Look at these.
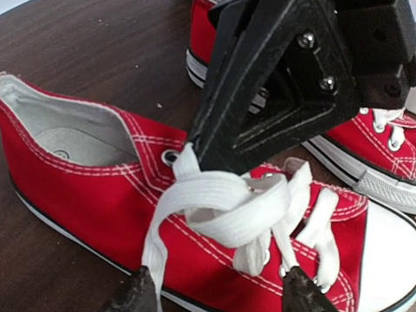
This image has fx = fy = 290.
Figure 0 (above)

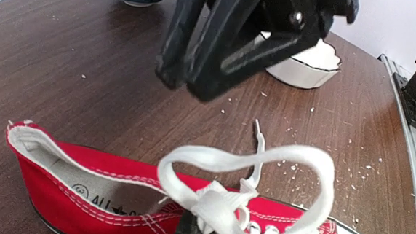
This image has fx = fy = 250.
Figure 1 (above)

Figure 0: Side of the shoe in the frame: right.
